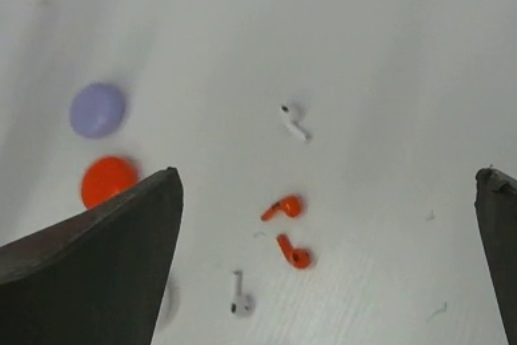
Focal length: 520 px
To pass between the white earbud located at <241, 305> and the red disc located at <111, 175> without going around either, which side of the red disc located at <111, 175> should the fingers skim past, right or left? right
In a 1x2 grid whose cells are indexed by decreasing x, which cell contains the purple disc located at <99, 105>, column 1 or column 0? column 1
To tow the white earbud located at <241, 305> farther from the purple disc located at <99, 105>, which way should the robot drag it, left or right? right
Sweeping your gaze down the frame from its upper edge, which would you notice first, the red disc located at <111, 175> or the purple disc located at <99, 105>? the purple disc
